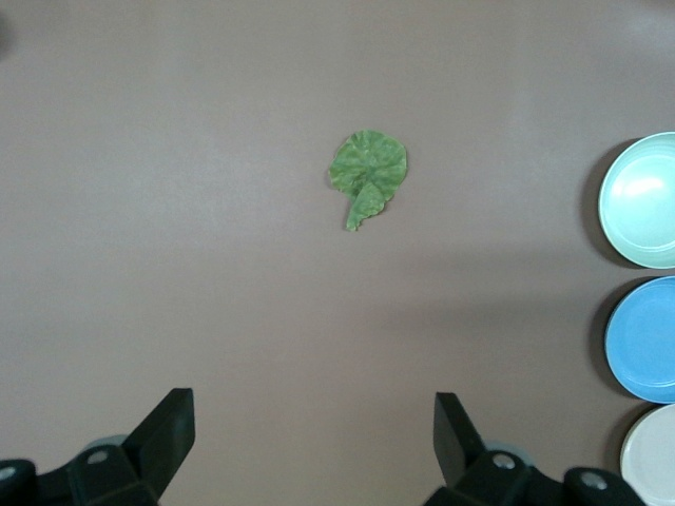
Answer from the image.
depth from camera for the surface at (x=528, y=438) 64.9 centimetres
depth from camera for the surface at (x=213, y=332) 63.1 centimetres
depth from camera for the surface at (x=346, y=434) 64.7 centimetres
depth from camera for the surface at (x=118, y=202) 61.2 centimetres
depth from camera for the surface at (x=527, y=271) 62.5 centimetres
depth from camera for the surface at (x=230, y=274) 62.3 centimetres
